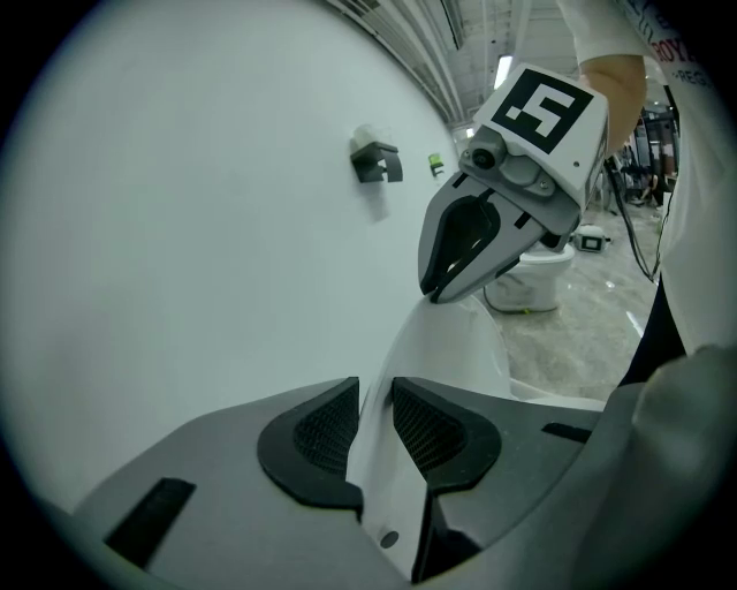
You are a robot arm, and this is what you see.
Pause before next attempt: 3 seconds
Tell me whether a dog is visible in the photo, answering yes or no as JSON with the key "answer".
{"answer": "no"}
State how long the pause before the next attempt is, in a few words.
3 seconds
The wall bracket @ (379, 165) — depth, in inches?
20 inches
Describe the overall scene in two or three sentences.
A wide-angle view looks past dark-padded gripper jaws toward a second grey and white gripper beside a plain white wall. A person's arm is behind the second gripper, and a small dark holder is fixed to the wall. In the background there is a shiny grey floor, a white rounded fixture and a cluttered room with ceiling lights.
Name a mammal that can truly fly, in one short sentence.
Bats are mammals that can truly fly.
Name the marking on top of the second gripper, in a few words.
A black and white square marker
